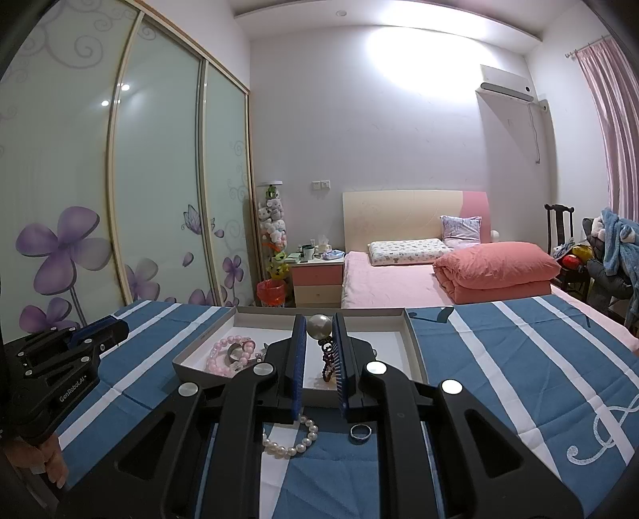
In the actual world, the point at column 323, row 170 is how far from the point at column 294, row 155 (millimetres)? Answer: 318 mm
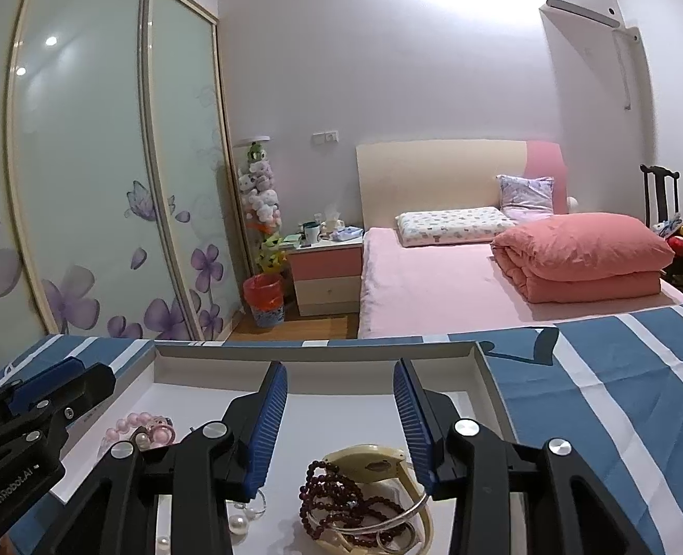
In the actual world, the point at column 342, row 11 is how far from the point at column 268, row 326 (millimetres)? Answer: 2195 mm
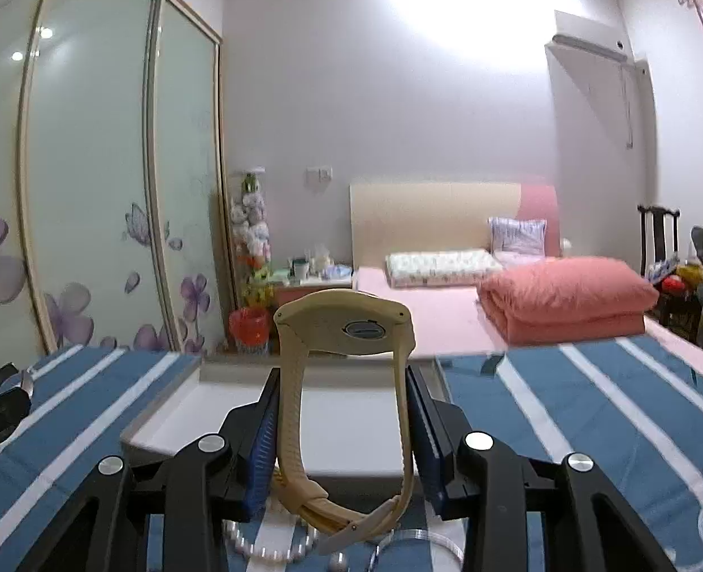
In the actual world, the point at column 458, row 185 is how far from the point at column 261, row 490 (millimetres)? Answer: 2282 mm
